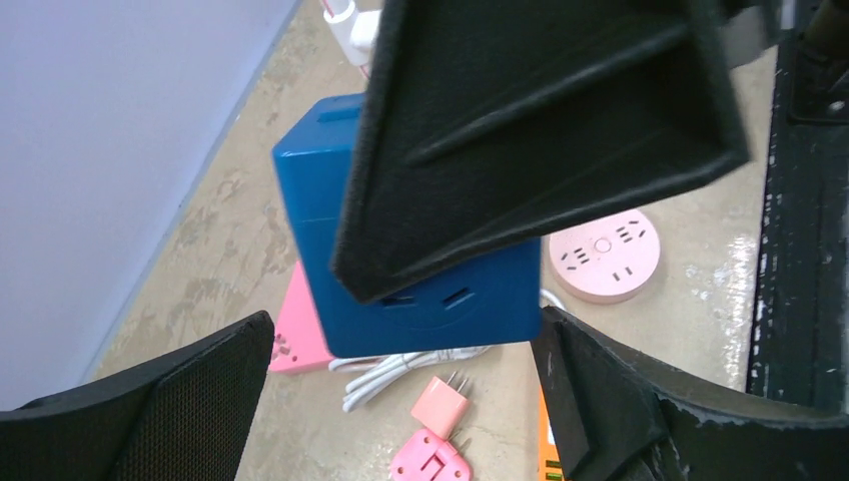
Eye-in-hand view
State whether the fingertips appear to the right or left of the small pink plug in the image.

left

If the small pink plug stays put, does the cube at (426, 326) need a nudge closer to the camera or farther from the camera to meet it?

farther

If the cube at (426, 326) is your reference, is the small pink plug up or down in this image?

down

